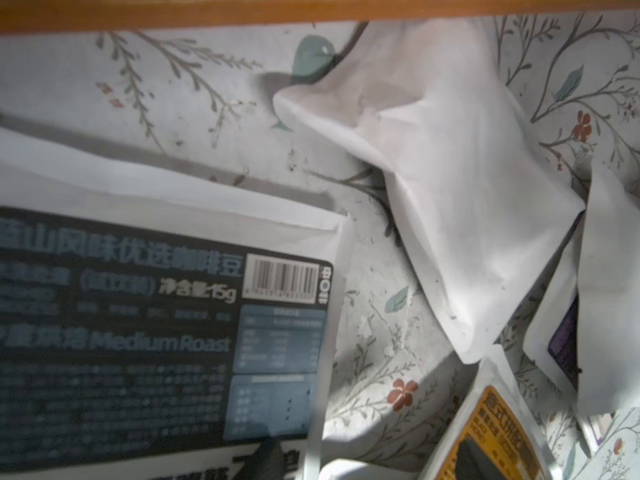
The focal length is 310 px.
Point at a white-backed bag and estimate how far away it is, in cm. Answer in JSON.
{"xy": [415, 105], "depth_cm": 9.9}
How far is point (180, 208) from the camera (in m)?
0.088
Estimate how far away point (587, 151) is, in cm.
17.2
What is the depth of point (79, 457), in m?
0.075
